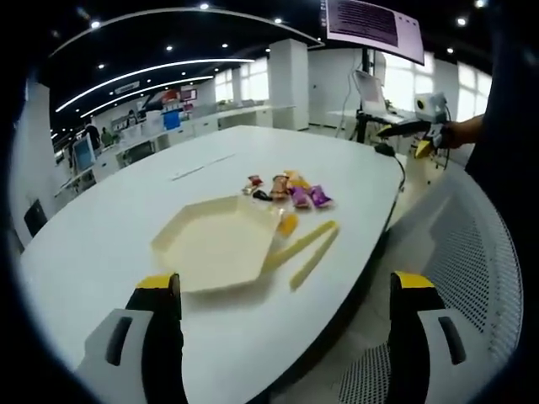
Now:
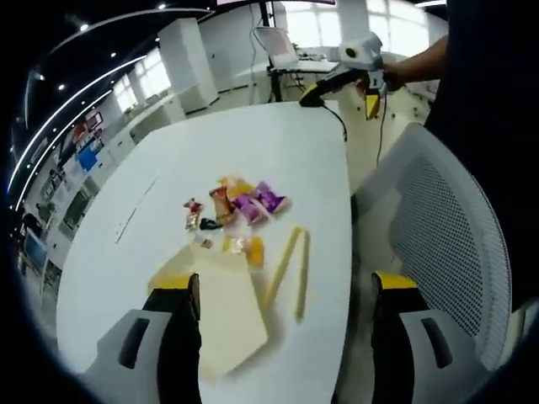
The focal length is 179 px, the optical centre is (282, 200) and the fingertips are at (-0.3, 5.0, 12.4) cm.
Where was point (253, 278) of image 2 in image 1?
[274, 239]
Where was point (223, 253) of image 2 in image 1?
[263, 211]
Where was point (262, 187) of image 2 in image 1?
[317, 187]
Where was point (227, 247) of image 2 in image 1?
[268, 210]
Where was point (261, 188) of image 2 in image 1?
[316, 187]
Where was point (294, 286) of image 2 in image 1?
[304, 260]
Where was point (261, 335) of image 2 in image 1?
[254, 274]
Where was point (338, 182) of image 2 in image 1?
[381, 207]
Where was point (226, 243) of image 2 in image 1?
[269, 208]
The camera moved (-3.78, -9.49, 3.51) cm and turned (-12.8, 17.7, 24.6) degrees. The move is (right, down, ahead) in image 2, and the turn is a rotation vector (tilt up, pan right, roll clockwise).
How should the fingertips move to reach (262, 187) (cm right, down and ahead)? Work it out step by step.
Same point in image 1: (317, 187)
Lens distortion: small
Without the rotation = (317, 187) rotated by (12.8, -17.7, -24.6) degrees = (245, 144)
Shift in y = 144 - 187 = -43 px
Pixels from centre = 144 - 200 = -56 px
Depth = (focal length * move down - pixels from centre * move ahead) / shift = (179 * (-9.49) - (-56) * 3.51) / (-43) = (-1698.71 - (-196.56)) / (-43) = -1502.15 / (-43) = 34.9 cm
Right of the camera = (x - centre x) * depth / focal length = (262 - 282) * 34.9 / 179 = -3.9 cm
Down from the camera = (y - centre y) * depth / focal length = (187 - 200) * 34.9 / 179 = -2.5 cm
From the fingertips = (right, down, depth) - fingertips = (-3.9, -2.5, 34.9) - (-0.3, 5.0, 12.4) = (-3.6, -7.5, 22.5) cm
If I closed now, would that point be between the fingertips? no
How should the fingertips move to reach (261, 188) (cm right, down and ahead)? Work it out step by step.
Same point in image 1: (316, 187)
Lens distortion: small
Without the rotation = (316, 187) rotated by (12.8, -17.7, -24.6) degrees = (244, 145)
Shift in y = 145 - 188 = -43 px
Pixels from centre = 145 - 200 = -55 px
Depth = (focal length * move down - pixels from centre * move ahead) / shift = (179 * (-9.49) - (-55) * 3.51) / (-43) = (-1698.71 - (-193.05)) / (-43) = -1505.66 / (-43) = 35.0 cm
Right of the camera = (x - centre x) * depth / focal length = (261 - 282) * 35.0 / 179 = -4.1 cm
Down from the camera = (y - centre y) * depth / focal length = (188 - 200) * 35.0 / 179 = -2.3 cm
From the fingertips = (right, down, depth) - fingertips = (-4.1, -2.3, 35.0) - (-0.3, 5.0, 12.4) = (-3.8, -7.3, 22.6) cm
If I closed now, would that point be between the fingertips? no
